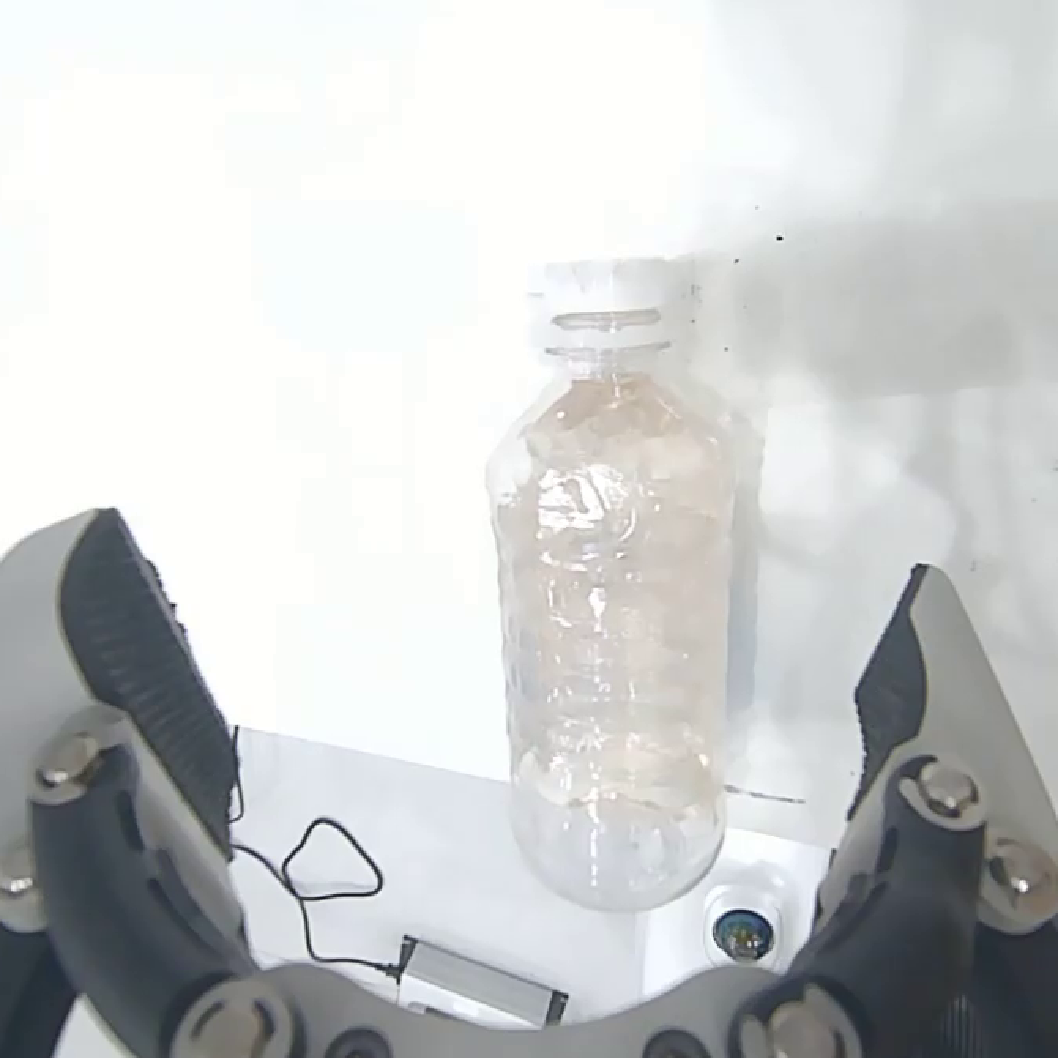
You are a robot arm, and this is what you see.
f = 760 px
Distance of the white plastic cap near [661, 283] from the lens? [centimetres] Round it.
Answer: 20
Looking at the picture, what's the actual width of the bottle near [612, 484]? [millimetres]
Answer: 63
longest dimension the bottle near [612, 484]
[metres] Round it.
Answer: 0.19
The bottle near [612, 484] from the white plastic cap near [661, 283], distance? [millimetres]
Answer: 58
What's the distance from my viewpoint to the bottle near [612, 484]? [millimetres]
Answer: 192
